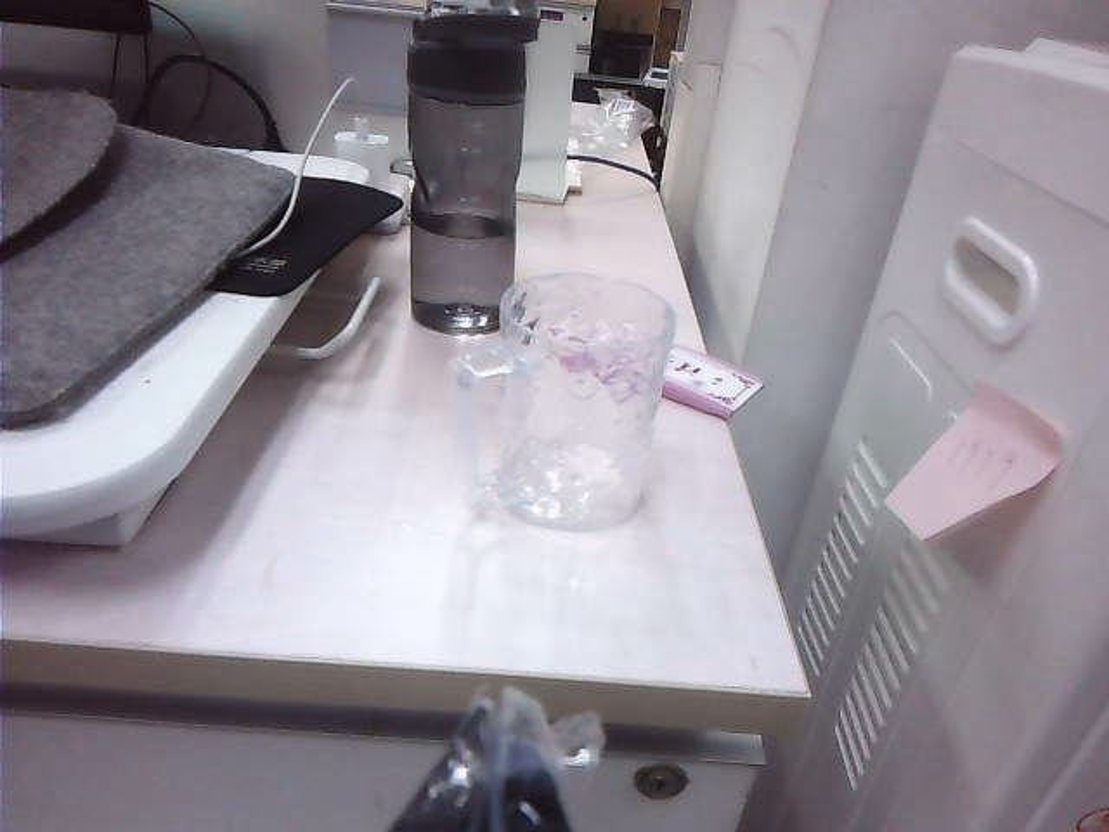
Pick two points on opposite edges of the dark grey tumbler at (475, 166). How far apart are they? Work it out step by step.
Real size ≈ 6.8 cm
Opposite edges: (411, 160), (518, 170)
Apparent size = √((518 − 411)² + (170 − 160)²) = 107 px
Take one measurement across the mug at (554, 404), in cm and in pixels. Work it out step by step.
Real size ≈ 12.3 cm
Opposite edges: (532, 523), (579, 274)
Apparent size = √((579 − 532)² + (523 − 274)²) = 253 px
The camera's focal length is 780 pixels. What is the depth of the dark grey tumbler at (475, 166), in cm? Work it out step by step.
Depth = focal length × real size ÷ apparent size = 780 × 6.8 ÷ 107 = 49.6 cm
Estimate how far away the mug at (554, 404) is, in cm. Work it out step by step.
Depth = focal length × real size ÷ apparent size = 780 × 12.3 ÷ 253 = 37.9 cm
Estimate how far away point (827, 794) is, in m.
0.526
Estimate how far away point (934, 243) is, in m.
0.433
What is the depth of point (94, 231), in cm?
43.3
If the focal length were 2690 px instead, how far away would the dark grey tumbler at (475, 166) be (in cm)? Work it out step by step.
Depth = focal length × real size ÷ apparent size = 2690 × 6.8 ÷ 107 = 171.0 cm
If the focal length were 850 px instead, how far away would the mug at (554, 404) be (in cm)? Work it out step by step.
Depth = focal length × real size ÷ apparent size = 850 × 12.3 ÷ 253 = 41.3 cm
